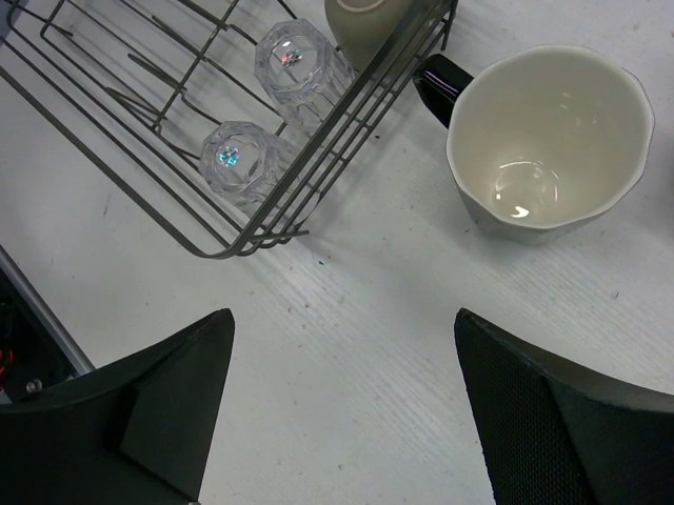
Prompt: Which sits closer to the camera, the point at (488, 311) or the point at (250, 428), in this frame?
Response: the point at (488, 311)

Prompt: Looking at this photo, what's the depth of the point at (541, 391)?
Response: 8.4 cm

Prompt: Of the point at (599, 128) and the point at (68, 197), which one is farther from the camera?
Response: the point at (68, 197)

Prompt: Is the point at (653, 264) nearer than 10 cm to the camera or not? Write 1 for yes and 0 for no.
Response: 0

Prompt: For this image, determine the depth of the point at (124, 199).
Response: 39.4 cm

